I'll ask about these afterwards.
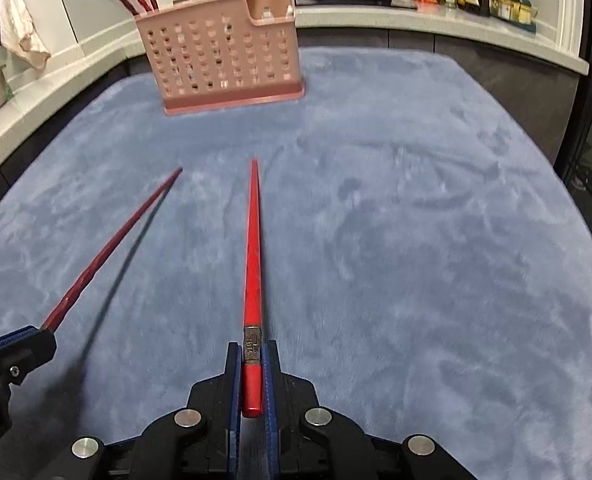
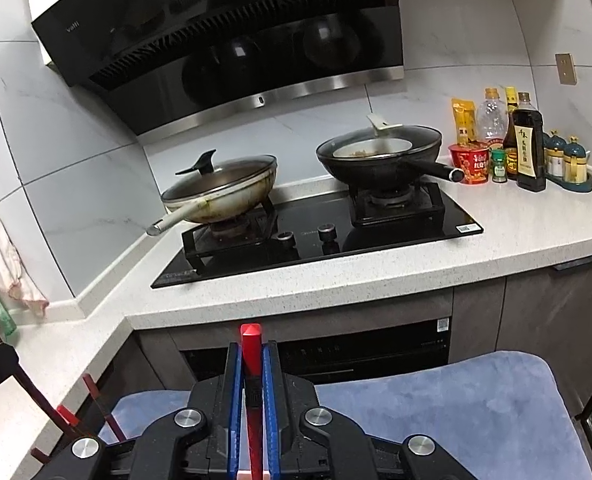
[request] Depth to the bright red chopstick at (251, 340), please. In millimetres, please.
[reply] That's 107 mm.
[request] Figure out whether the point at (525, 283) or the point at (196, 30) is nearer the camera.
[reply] The point at (525, 283) sits closer.
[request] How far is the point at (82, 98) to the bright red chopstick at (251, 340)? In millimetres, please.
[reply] 1009 mm
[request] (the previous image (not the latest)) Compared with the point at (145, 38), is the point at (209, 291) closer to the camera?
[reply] Yep.
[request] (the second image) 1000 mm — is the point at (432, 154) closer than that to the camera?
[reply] Yep.
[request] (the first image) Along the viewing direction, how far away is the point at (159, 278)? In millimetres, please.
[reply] Somewhere near 214 mm.
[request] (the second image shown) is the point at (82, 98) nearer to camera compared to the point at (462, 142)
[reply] Yep.
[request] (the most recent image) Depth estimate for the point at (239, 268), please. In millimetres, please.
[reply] About 710 mm from the camera.
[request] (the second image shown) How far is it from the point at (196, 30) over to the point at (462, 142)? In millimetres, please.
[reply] Close to 847 mm.
